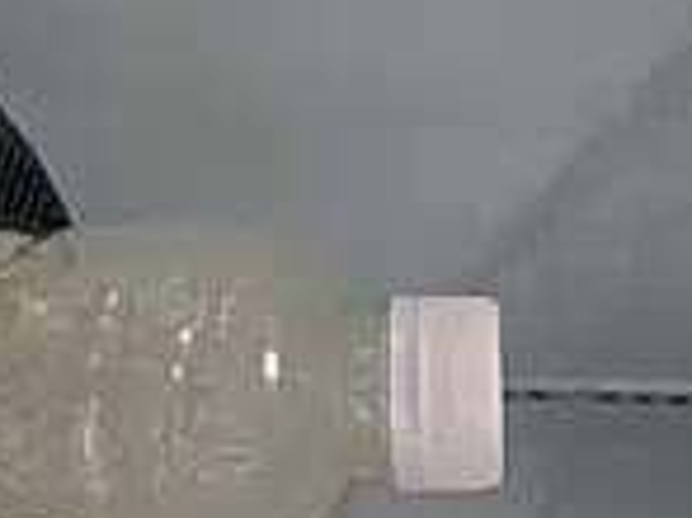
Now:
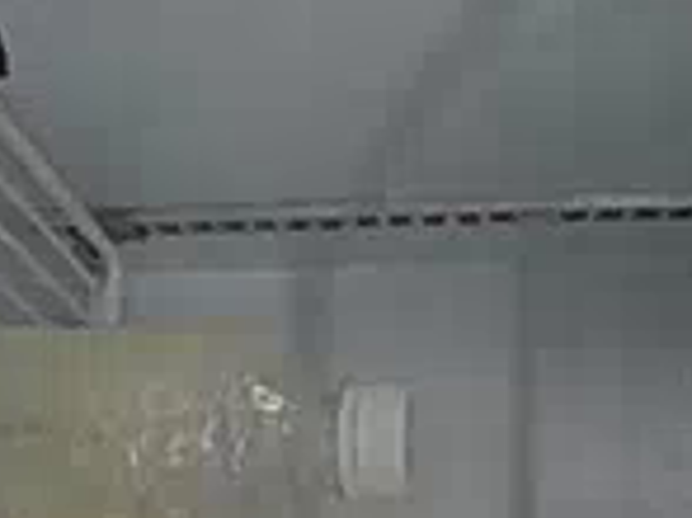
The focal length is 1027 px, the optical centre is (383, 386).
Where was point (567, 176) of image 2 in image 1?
[605, 361]
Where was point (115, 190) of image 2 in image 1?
hidden
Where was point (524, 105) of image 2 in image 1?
[572, 297]
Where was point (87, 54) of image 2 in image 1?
[143, 225]
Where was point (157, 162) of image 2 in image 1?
hidden
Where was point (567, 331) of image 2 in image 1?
[593, 508]
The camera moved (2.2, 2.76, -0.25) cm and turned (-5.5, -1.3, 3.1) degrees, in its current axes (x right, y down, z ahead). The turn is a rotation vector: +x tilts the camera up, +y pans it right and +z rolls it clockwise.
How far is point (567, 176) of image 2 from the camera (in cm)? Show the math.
Match in image 1: (605, 361)
Lens distortion: small
Without the rotation = (605, 361) rotated by (5.5, 1.3, -3.1) degrees = (627, 249)
Parallax in y = 249 − 176 = 73 px
Pixels from centre = 249 − 386 = -137 px
Depth = (focal length × move down − pixels from centre × move ahead) / parallax = (1027 × 2.76 − (-137) × (-0.25)) / 73 = (2834.52 − 34.25) / 73 = 2800.27 / 73 = 38.4 cm
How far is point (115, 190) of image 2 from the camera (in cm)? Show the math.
Match in image 1: hidden, so can't triangulate
Estimated depth ≈ 41.2 cm
